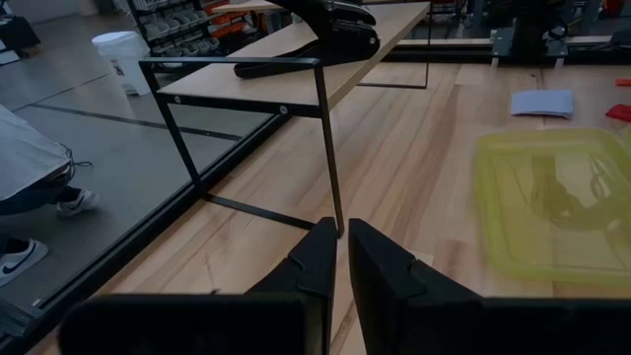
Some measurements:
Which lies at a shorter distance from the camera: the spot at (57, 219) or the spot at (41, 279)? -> the spot at (41, 279)
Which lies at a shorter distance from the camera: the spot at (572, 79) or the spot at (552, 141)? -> the spot at (552, 141)
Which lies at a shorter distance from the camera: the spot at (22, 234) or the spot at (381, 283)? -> the spot at (381, 283)
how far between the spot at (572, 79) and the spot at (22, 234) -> 7 feet
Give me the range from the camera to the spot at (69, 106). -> 9 feet
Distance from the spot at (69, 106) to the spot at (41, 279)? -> 7 feet
